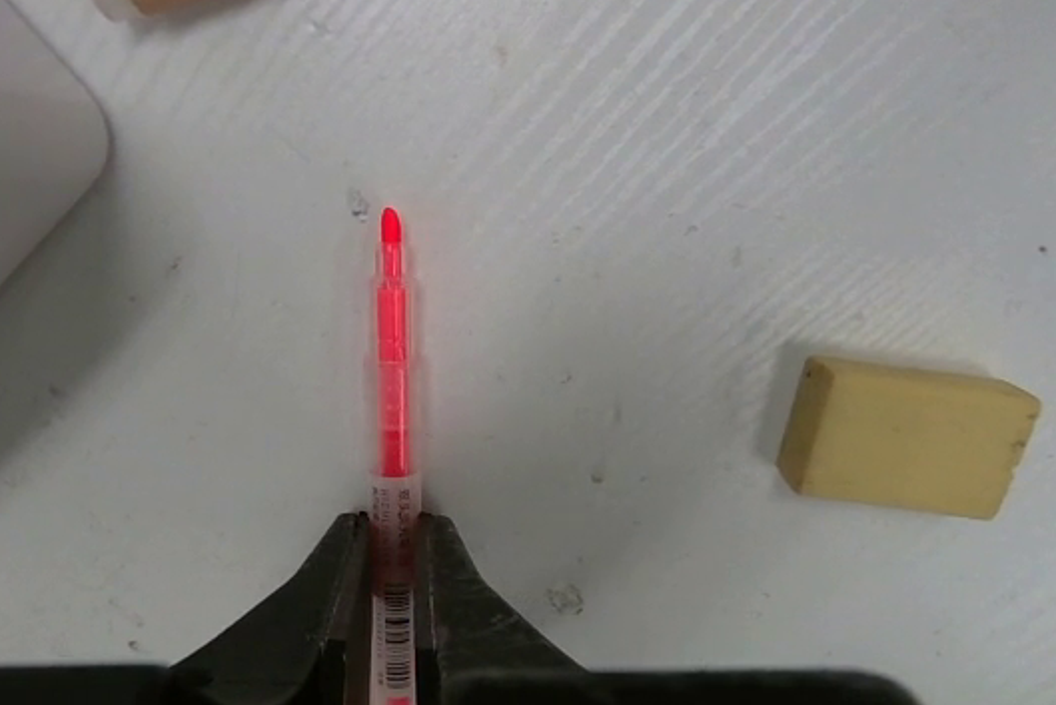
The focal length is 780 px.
### Looking at the tan eraser cube, how wide is it? A rough figure will do.
2 cm

### What's the z-distance of the tan eraser cube from the camera? A rough figure will do.
12 cm

### Depth of the thin red-pink pen from the viewer? A rough figure will do.
13 cm

